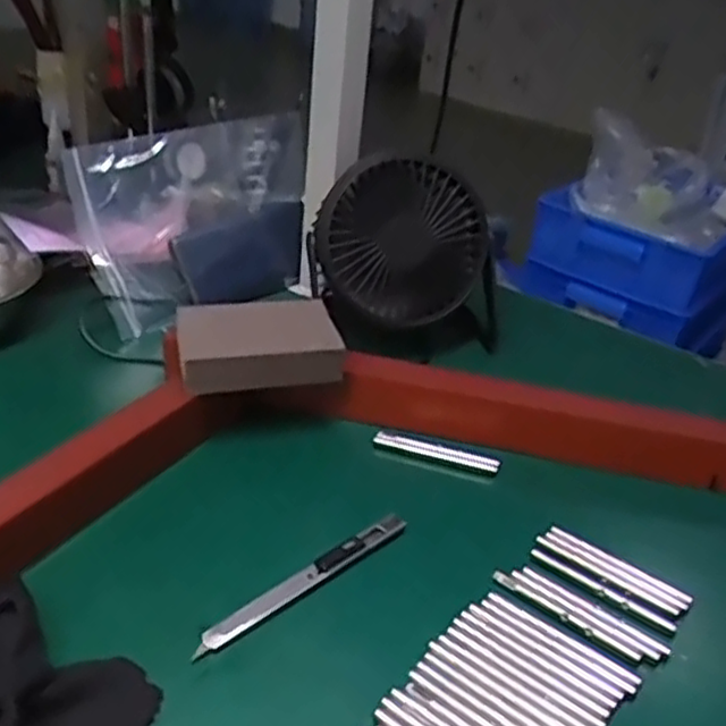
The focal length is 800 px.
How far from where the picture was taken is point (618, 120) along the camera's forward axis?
1.472 meters

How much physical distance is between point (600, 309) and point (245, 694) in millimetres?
1220

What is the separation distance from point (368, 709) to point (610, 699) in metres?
0.108

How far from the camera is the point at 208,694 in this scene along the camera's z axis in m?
0.344

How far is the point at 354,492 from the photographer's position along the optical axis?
473 millimetres

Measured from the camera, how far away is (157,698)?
1.116 feet

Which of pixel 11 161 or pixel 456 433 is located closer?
pixel 456 433

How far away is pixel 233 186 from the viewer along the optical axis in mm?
696

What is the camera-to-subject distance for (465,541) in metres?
0.440

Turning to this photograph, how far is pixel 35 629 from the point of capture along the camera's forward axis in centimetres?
34.2

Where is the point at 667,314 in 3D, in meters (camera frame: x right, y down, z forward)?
(0.506, -0.080, 1.326)

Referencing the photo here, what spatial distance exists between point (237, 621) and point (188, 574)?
0.046 m

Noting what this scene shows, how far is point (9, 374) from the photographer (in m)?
0.556

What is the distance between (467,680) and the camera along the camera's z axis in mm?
355

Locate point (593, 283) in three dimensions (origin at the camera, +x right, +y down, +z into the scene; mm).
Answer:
(399, -138, 1379)

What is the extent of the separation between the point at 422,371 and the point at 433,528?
10.6 centimetres

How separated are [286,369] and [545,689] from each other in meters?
0.229

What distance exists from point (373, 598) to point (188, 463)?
14.9 centimetres

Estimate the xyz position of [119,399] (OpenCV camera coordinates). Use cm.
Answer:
(-17.5, 2.7, 57.4)

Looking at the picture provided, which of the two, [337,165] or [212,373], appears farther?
[337,165]

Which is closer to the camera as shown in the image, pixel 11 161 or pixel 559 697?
pixel 559 697

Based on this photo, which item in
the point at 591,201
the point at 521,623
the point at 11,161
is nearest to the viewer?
the point at 521,623

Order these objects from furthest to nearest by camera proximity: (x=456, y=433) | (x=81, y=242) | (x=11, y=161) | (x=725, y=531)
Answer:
(x=11, y=161) → (x=81, y=242) → (x=456, y=433) → (x=725, y=531)
